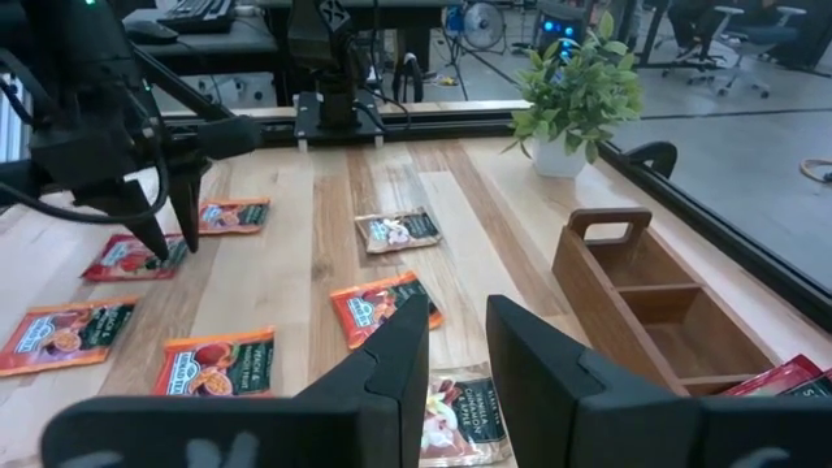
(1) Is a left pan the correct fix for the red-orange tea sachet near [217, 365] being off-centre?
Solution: Yes
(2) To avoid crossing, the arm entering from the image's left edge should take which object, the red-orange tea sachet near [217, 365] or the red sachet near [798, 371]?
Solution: The red-orange tea sachet
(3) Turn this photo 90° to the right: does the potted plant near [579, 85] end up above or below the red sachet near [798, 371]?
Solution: Above
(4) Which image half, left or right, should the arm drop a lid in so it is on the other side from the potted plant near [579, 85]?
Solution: Left
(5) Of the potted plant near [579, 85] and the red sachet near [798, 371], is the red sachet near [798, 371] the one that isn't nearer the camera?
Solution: No
